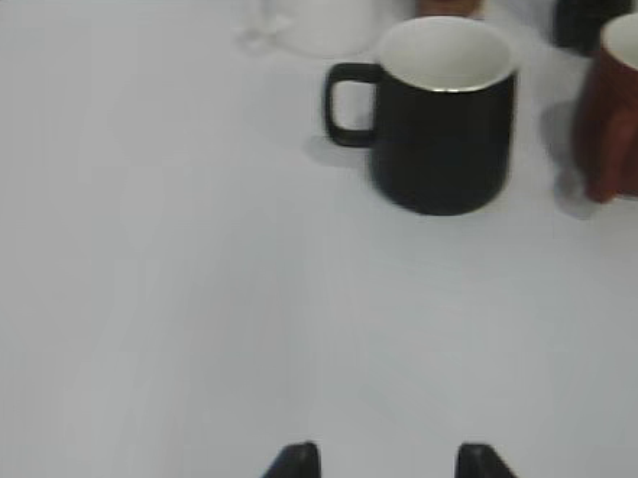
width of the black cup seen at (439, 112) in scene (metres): 0.113
